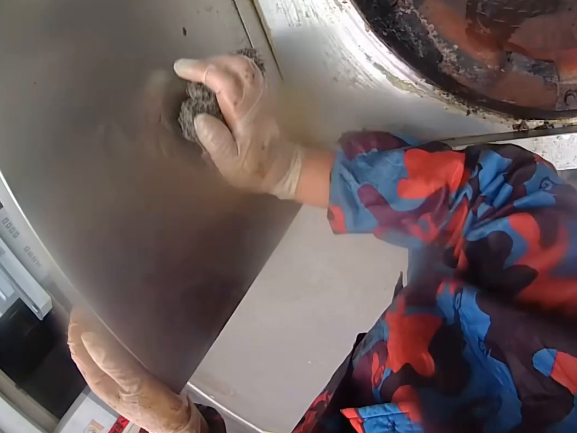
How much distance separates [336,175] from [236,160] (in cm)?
8.7

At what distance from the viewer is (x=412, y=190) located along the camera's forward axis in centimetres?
26.7

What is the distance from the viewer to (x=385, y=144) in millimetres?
308

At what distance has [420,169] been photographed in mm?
272

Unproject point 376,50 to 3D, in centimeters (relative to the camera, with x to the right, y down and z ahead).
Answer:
(10.3, -19.0, 34.5)

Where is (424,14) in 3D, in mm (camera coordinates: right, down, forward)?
(122, -175, 239)

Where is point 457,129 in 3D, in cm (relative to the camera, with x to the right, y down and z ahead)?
(20.7, -10.2, 36.4)

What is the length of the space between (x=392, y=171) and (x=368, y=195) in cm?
3.0

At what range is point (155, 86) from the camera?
0.244 metres

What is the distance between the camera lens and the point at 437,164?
267 millimetres

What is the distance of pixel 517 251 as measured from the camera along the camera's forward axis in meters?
0.193

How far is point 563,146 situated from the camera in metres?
0.281

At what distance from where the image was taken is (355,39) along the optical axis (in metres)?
0.346

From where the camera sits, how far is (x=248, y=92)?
25.0cm
